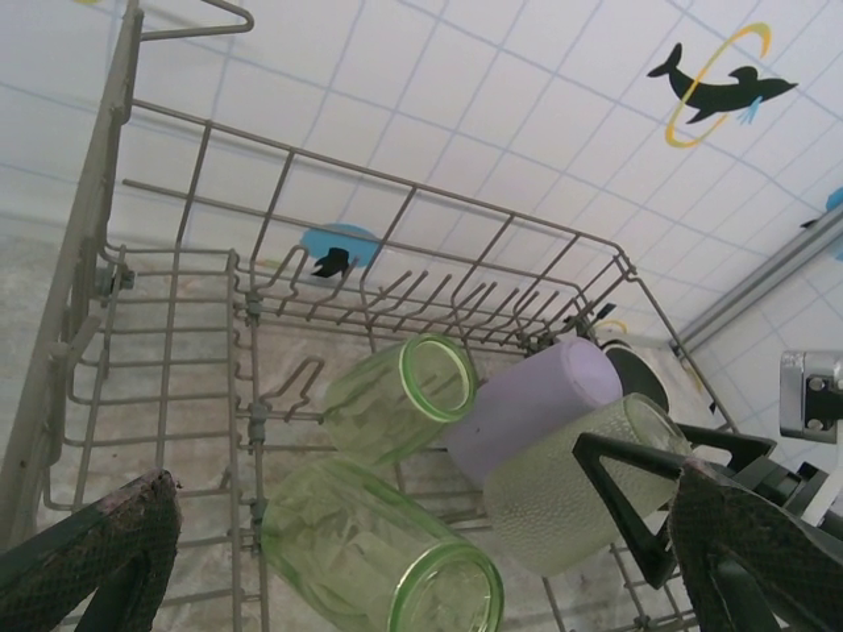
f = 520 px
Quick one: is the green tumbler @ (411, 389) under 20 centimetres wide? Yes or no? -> yes
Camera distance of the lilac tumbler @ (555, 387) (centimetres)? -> 35.4 centimetres
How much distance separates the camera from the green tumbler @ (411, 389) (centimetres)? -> 33.0 centimetres
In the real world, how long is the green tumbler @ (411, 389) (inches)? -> 4.5 inches
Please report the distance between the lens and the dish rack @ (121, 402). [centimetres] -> 36.9 centimetres
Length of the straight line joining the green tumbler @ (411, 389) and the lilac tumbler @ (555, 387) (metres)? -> 0.101 metres
